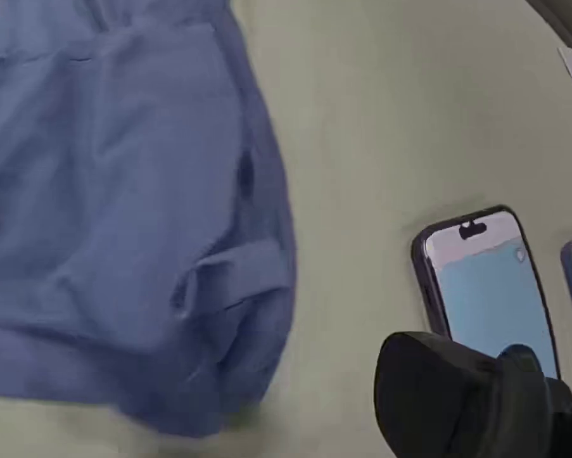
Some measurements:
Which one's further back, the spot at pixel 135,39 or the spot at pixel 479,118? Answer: the spot at pixel 479,118
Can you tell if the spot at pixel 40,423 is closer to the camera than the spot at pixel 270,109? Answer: yes
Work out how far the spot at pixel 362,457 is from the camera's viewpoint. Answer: approx. 15.0 cm
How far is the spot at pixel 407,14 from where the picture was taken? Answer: approx. 28.8 cm
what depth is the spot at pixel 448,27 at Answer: approx. 29.3 cm
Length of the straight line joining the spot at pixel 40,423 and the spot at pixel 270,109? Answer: approx. 21.3 cm
